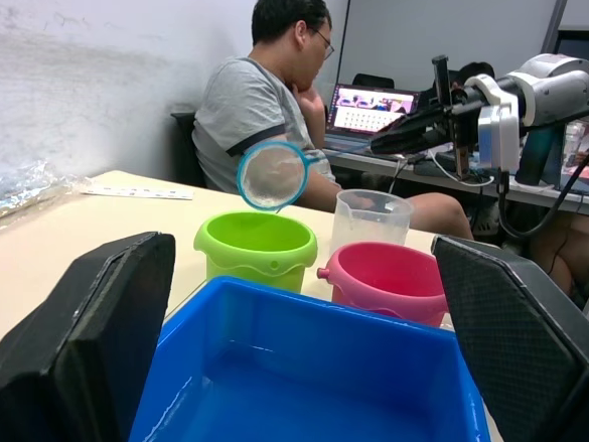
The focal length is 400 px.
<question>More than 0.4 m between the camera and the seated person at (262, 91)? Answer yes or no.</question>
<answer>Yes</answer>
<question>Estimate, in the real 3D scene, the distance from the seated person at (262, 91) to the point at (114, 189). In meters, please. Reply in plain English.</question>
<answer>~0.430 m</answer>
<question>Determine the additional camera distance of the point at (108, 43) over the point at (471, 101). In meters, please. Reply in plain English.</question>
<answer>The point at (108, 43) is farther by 0.477 m.</answer>
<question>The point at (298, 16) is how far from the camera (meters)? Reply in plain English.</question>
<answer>Roughly 1.020 m from the viewpoint.</answer>
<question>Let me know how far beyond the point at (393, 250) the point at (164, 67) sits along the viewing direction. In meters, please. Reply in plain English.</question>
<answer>Approximately 0.614 m.</answer>
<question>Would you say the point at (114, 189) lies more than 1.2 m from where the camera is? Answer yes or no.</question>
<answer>No</answer>
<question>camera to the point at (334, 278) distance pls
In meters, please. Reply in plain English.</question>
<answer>The depth is 0.356 m.</answer>
